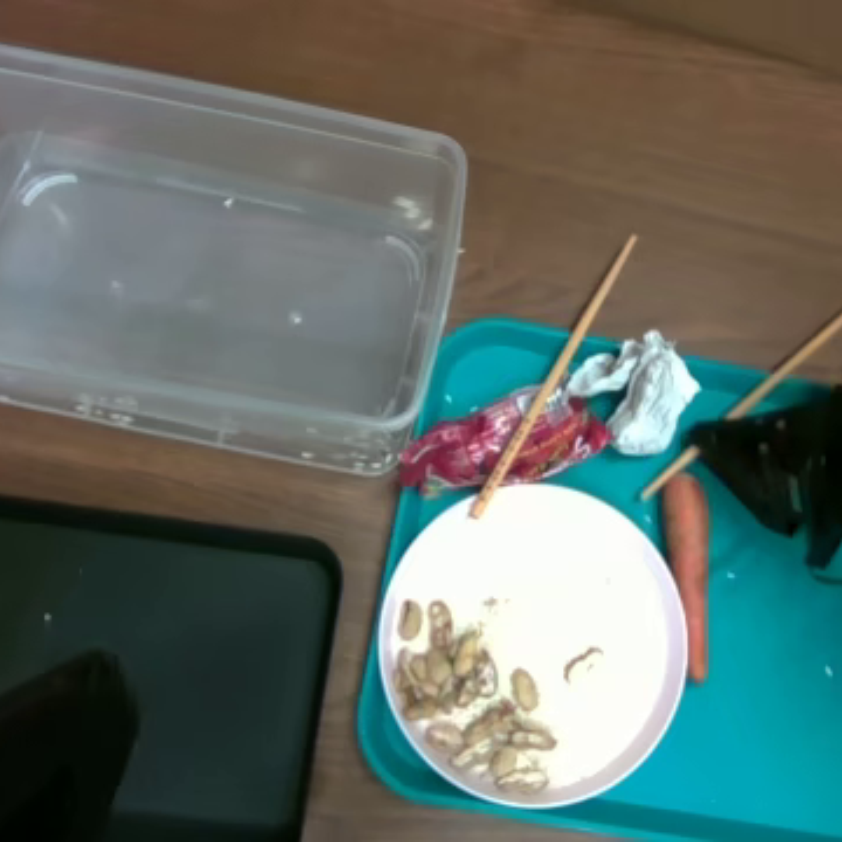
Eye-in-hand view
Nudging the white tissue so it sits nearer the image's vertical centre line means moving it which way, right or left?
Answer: left
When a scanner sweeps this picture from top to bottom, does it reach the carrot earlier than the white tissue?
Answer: no
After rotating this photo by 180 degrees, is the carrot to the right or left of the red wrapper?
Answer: left
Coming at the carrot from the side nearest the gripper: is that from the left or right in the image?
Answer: left
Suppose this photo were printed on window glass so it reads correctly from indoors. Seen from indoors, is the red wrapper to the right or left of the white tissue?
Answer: left
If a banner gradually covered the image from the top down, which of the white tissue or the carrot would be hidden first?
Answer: the white tissue
